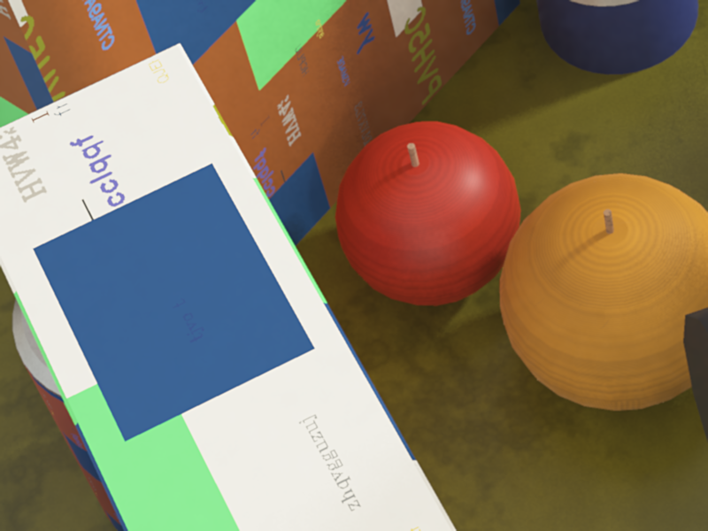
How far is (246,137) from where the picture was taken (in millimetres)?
801

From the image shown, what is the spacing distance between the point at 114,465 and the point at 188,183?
7.0cm

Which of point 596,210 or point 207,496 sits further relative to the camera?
point 596,210

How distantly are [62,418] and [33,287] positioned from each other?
23.3 centimetres

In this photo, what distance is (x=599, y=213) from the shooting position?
76.0cm

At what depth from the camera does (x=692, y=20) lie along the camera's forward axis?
883 millimetres

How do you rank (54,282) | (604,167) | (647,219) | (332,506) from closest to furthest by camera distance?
(332,506)
(54,282)
(647,219)
(604,167)

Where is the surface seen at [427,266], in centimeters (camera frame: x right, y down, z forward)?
(2.5, 0.0, 79.7)

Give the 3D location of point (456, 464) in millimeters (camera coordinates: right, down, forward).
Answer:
(35, 67, 801)

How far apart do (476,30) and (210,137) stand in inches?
15.09

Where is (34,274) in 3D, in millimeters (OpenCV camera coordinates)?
(-69, 2, 507)

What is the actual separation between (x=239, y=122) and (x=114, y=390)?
31.5 cm

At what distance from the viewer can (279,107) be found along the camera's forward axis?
0.81 meters

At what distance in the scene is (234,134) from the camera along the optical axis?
0.79 m

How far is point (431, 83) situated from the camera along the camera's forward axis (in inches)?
34.76

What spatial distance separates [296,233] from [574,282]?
14.1 cm

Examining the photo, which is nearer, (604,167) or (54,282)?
(54,282)

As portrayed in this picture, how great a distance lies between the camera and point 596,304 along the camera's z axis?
2.454 feet

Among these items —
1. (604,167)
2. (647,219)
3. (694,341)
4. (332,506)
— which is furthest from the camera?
(604,167)

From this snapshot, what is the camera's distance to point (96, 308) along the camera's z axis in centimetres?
50.0

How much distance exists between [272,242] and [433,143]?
30.8 centimetres

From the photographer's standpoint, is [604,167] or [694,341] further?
[604,167]

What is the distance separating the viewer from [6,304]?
2.853 feet
